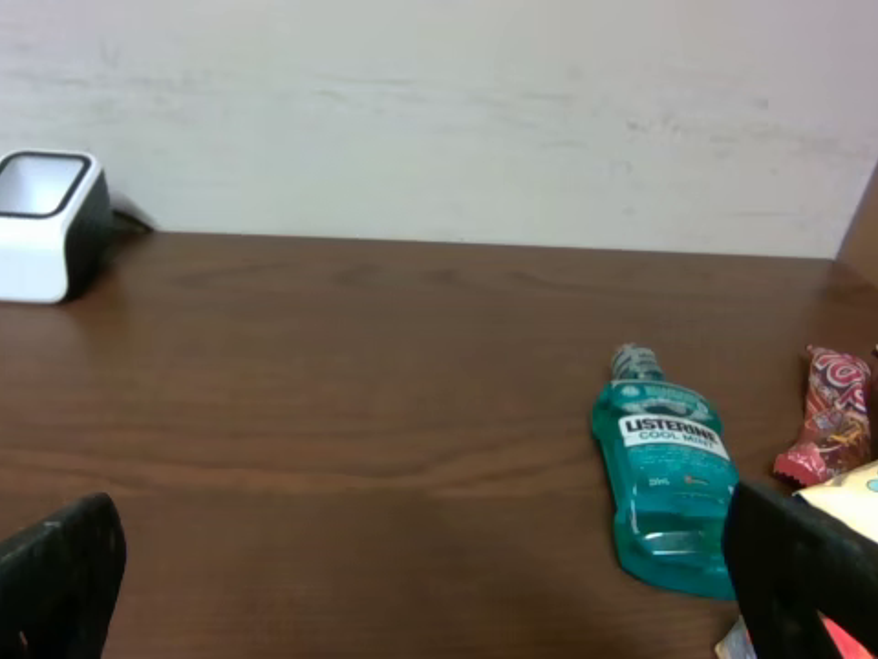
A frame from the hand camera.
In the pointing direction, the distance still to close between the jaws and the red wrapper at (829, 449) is 21.3cm.
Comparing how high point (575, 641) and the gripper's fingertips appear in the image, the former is lower.
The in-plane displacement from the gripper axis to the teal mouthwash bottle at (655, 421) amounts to 13.8cm to the right and 11.9cm down.
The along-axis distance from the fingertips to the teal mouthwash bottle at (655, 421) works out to 21.4cm.
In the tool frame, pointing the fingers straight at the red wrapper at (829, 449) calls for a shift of 24.3cm to the right and 13.7cm down.
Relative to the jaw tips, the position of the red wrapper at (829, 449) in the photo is higher.
